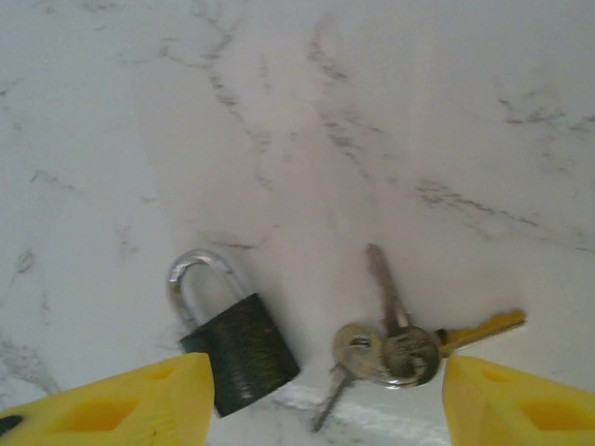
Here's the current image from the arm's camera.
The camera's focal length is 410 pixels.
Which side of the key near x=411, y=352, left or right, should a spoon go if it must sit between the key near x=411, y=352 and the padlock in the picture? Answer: left
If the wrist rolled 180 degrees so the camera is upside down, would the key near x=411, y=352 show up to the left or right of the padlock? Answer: left
